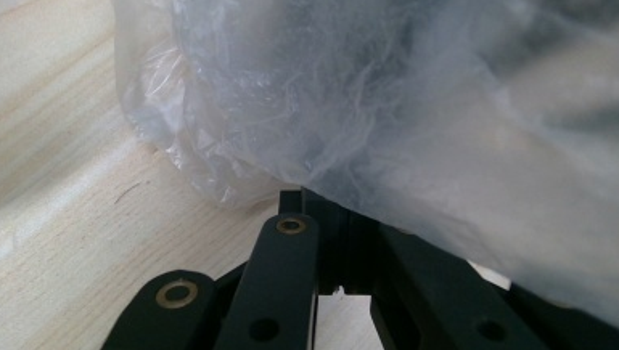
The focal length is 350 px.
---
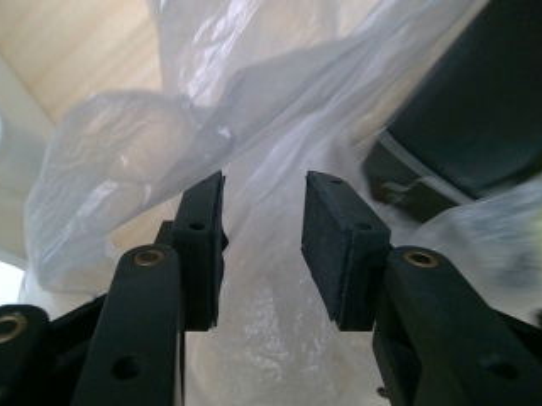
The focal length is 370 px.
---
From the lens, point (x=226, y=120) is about 16.2 centimeters away.
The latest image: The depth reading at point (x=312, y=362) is 14.4 centimeters.
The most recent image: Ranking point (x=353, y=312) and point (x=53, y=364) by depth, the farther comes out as point (x=353, y=312).
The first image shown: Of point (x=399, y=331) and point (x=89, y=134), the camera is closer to point (x=399, y=331).
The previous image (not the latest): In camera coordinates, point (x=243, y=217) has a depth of 10.7 centimeters.
